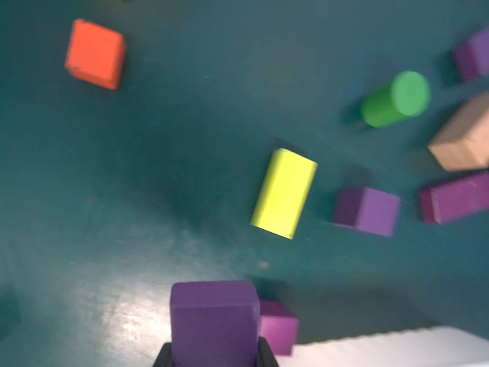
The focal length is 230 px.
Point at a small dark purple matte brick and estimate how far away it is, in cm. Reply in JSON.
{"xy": [458, 198], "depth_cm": 20.6}
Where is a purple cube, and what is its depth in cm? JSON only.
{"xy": [367, 208], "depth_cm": 17.8}
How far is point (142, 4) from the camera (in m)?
0.174
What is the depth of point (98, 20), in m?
0.171
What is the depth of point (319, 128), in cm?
20.0
